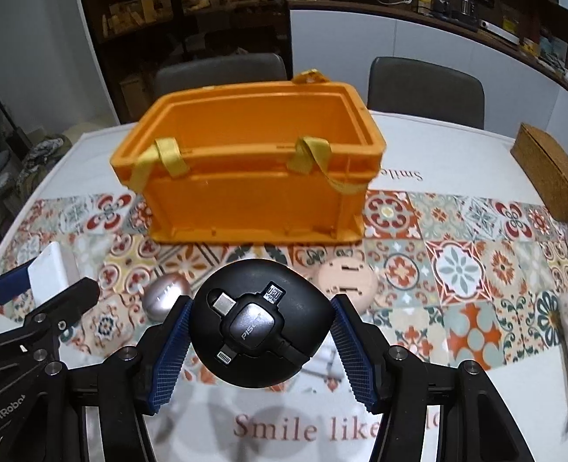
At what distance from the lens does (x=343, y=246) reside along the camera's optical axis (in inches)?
13.60

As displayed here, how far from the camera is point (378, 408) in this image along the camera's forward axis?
6.1 centimetres

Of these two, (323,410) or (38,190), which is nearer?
(323,410)

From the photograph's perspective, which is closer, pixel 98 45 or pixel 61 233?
pixel 61 233

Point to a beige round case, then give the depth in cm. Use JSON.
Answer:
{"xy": [346, 278], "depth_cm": 27.6}

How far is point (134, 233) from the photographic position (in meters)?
0.369

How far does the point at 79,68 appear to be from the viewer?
1.045 m

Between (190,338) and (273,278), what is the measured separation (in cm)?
4.3

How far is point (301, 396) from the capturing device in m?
0.230

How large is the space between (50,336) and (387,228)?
0.381 metres

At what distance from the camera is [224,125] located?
1.291 feet

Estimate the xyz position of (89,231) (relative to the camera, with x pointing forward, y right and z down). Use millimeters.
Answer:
(375, -329, 0)

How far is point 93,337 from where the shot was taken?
0.852 ft

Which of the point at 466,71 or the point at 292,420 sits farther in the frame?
the point at 466,71

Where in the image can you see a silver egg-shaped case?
(166, 300)

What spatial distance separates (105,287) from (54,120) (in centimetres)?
186.7

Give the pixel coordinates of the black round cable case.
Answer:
(260, 325)

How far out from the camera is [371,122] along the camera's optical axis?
0.272 meters

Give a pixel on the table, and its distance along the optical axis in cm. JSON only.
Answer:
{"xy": [455, 136], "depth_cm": 54.2}

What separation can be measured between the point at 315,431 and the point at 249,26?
1603 mm

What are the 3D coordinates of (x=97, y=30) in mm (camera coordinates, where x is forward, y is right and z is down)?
(722, -790, -890)
